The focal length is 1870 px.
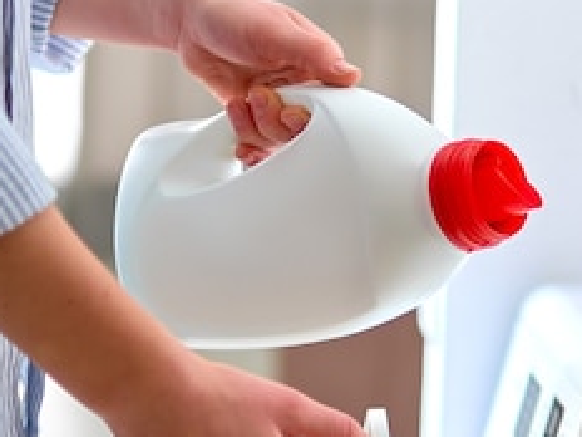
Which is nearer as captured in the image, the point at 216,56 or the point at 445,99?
the point at 216,56

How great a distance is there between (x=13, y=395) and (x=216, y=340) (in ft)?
0.48

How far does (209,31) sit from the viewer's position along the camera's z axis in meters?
0.97

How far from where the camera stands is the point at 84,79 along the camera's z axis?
164 inches

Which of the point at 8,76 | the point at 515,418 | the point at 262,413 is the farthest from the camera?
the point at 515,418

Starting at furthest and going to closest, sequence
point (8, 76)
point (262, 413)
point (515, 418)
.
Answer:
point (515, 418) > point (8, 76) > point (262, 413)

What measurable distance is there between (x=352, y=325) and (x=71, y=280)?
285 millimetres

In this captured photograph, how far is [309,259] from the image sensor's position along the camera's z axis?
2.99 feet

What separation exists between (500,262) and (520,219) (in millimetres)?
671

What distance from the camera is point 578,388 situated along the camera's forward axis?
1.14m

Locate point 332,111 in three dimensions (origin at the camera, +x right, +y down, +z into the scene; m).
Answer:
(0.02, -0.05, 0.92)

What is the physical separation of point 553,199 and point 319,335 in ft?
2.07

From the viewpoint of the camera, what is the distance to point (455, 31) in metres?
1.54

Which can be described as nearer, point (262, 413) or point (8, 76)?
point (262, 413)

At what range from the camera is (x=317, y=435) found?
0.74m

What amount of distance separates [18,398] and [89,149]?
3.36 meters

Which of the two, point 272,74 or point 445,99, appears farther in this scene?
point 445,99

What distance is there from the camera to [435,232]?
891 millimetres

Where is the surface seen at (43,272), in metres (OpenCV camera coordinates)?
(-0.09, 0.02, 0.66)

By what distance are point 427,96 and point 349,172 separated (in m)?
3.26

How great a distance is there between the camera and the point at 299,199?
91cm

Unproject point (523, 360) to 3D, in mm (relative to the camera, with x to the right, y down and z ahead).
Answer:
(177, 108, 1412)

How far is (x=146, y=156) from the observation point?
3.30ft
